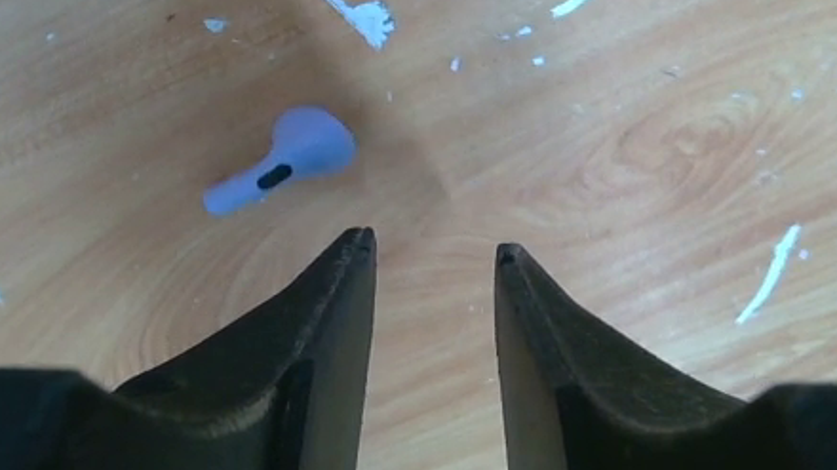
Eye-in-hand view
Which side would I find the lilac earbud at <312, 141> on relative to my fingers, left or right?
Left.
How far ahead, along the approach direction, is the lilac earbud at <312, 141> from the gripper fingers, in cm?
1.4 cm.
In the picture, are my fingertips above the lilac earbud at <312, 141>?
No.
